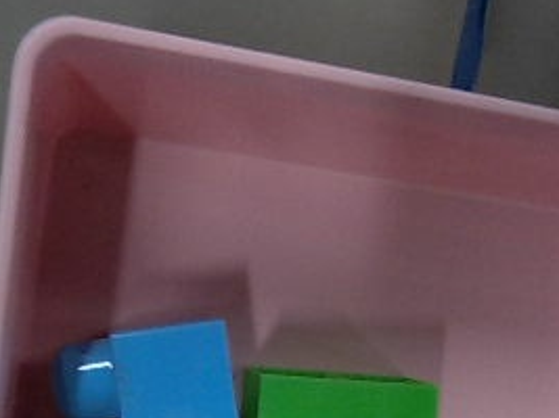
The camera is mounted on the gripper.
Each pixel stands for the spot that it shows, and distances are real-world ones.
the spot at pixel (x=51, y=416)–the spot at pixel (x=59, y=393) distance:
2.1 centimetres
measured depth of the spot at pixel (x=281, y=70):
25.2 centimetres
range the spot at pixel (x=329, y=281) to the spot at pixel (x=155, y=143):
8.1 centimetres
camera depth of the spot at pixel (x=155, y=143):
34.6 centimetres
the spot at pixel (x=323, y=364) depth:
35.8 centimetres
depth to the spot at pixel (x=329, y=281):
35.9 centimetres
depth to the spot at pixel (x=51, y=416):
33.1 centimetres
